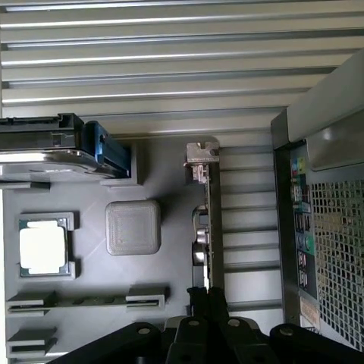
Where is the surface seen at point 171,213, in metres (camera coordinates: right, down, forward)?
(-0.011, 0.032, 0.300)

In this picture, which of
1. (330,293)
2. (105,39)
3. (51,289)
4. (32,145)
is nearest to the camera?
(32,145)

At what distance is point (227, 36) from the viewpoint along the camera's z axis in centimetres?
31.6

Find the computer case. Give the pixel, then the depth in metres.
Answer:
(350, 227), 0.193 metres

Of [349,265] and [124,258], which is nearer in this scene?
[349,265]

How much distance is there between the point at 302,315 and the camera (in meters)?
0.280

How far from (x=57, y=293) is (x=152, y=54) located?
262mm

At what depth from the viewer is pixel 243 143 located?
0.308m

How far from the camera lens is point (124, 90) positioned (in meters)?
0.311

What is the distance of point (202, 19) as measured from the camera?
316mm

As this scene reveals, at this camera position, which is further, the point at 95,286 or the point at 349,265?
the point at 95,286

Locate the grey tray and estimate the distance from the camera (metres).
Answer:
(168, 171), 0.302 metres

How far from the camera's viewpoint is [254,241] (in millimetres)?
304

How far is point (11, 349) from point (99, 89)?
26.1 centimetres

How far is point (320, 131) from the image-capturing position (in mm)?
227

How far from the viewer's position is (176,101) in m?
0.311

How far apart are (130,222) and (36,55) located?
0.251 metres

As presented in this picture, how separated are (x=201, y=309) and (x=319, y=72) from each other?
28.9 cm

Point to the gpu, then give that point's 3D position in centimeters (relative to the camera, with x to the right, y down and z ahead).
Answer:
(208, 227), at (2.0, 3.5, 22.5)

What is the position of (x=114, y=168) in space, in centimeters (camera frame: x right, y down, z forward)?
(-5.2, -1.1, 23.1)
